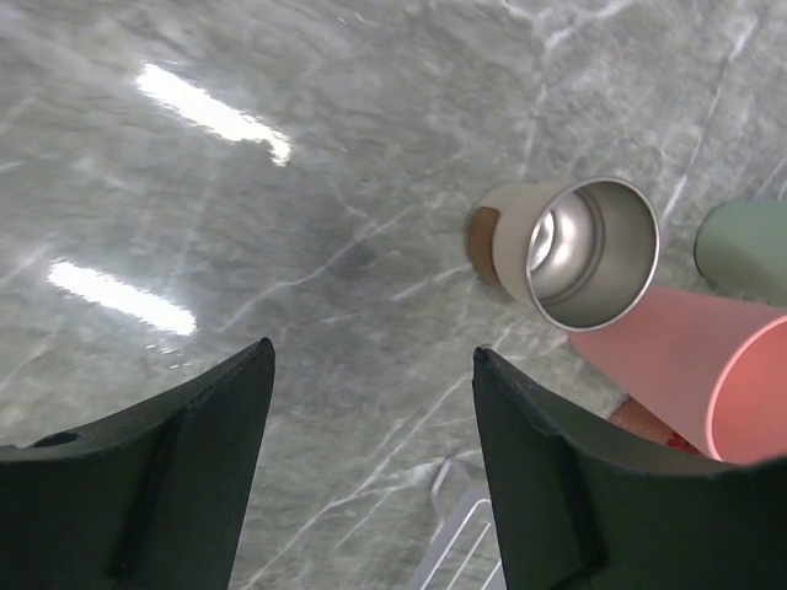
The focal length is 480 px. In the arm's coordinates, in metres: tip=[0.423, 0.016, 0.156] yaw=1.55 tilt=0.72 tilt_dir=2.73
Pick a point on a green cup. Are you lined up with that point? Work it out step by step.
Green cup: at (742, 236)
Where the gripper would land if it went straight down: (307, 275)
Error right in the picture ≈ 0.288 m
Error up in the picture ≈ 0.021 m
Picture right, in the arm's axes = (cos(yaw), sin(yaw)) = (cos(1.55), sin(1.55)) = (0.021, 1.000)
Picture up, in the arm's axes = (-sin(yaw), cos(yaw)) = (-1.000, 0.021)
Move = error right × picture right + error up × picture up = 0.288 × (0.021, 1.000) + 0.021 × (-1.000, 0.021) = (-0.015, 0.288) m
Goal = tip + move = (0.423, 0.016) + (-0.015, 0.288) = (0.408, 0.304) m
Length of the move = √((-0.015)² + 0.288²) = 0.288 m
Lined up (within 0.02 m)? 0.288 ≥ 0.02, so no
